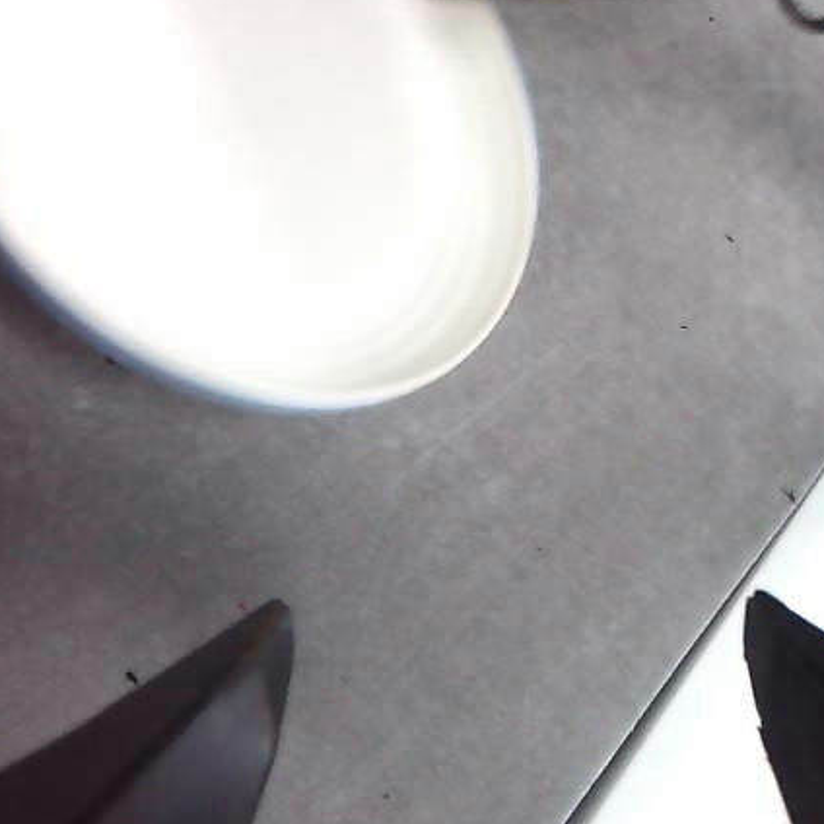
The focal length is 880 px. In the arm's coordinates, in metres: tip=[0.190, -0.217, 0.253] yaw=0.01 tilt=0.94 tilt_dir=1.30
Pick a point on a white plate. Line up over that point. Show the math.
White plate: at (255, 154)
Going straight down, the gripper lands at: (293, 809)
Error right in the image ≈ -0.051 m
Error up in the image ≈ 0.186 m
Image right, in the arm's axes = (cos(yaw), sin(yaw)) = (cos(0.01), sin(0.01)) = (1.000, 0.010)
Image up, in the arm's axes = (-sin(yaw), cos(yaw)) = (-0.010, 1.000)
Move = error right × image right + error up × image up = -0.051 × (1.000, 0.010) + 0.186 × (-0.010, 1.000) = (-0.053, 0.185) m
Target = tip + move = (0.190, -0.217) + (-0.053, 0.185) = (0.137, -0.032) m
Length of the move = √((-0.053)² + 0.185²) = 0.192 m
Lined up before the move (within 0.02 m)? 0.192 ≥ 0.02, so no
